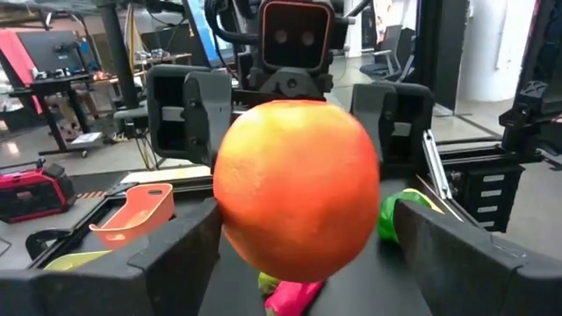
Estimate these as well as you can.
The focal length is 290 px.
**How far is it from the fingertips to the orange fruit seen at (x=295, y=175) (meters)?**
Roughly 0.022 meters

